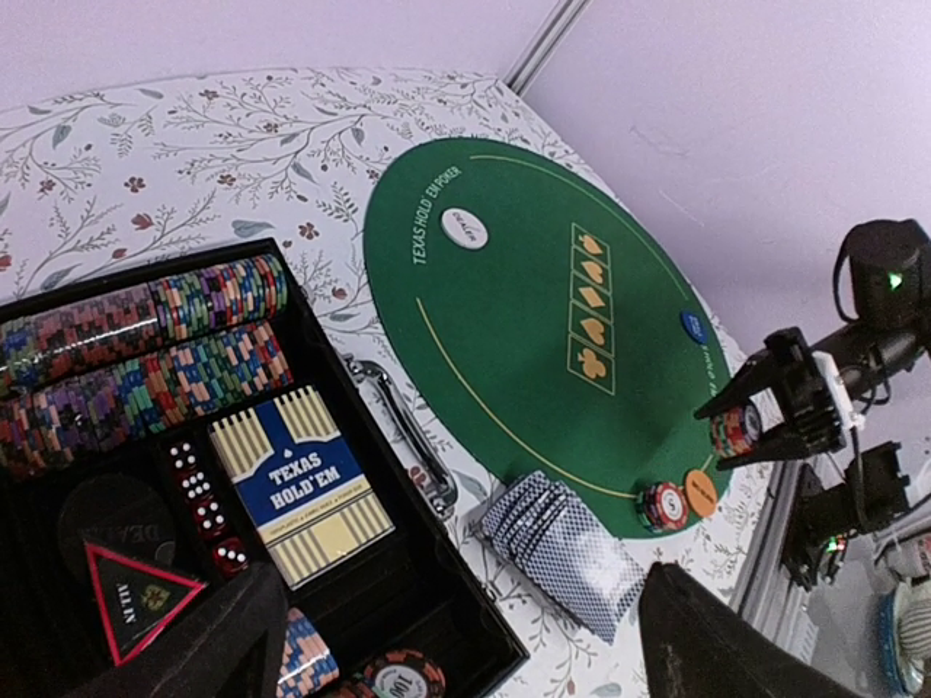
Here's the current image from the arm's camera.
Prompt: What's the camera depth reading for the black case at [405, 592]?
A: 349 millimetres B: 245 millimetres
Response: B

Prompt: my fingertips and the floral cloth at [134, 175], less than 600 millimetres apart?
A: No B: Yes
Response: B

Prompt: lateral offset of the black case from the end effector's fingertips.
A: left 31 millimetres B: right 31 millimetres
Response: A

